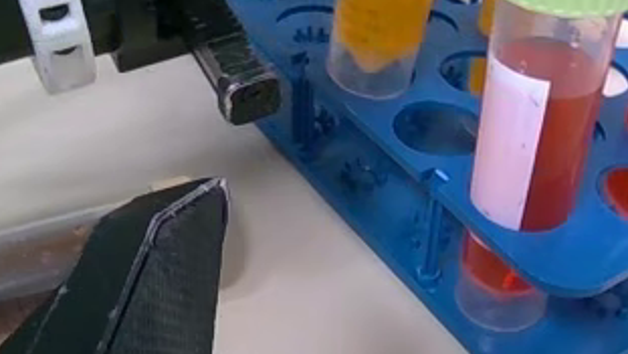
> Quick check: is the blank white label less than 30mm wide?
Yes.
> For the blank white label to end up horizontally centred in the image, which way sideways does it need to move?
Left.
